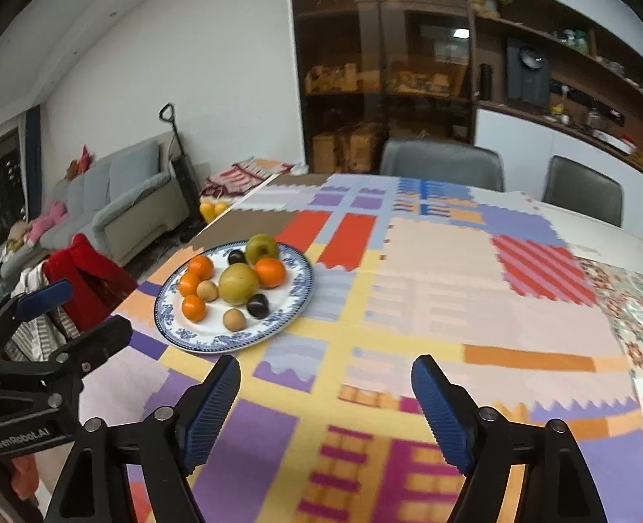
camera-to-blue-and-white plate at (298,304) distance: 30.3 centimetres.
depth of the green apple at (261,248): 35.6 centimetres.
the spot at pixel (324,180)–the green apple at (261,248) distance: 41.1 centimetres.
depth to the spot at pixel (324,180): 70.5 centimetres.
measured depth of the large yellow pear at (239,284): 29.8 centimetres.
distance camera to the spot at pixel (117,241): 146.1 centimetres.
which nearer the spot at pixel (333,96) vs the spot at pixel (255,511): The spot at pixel (255,511).
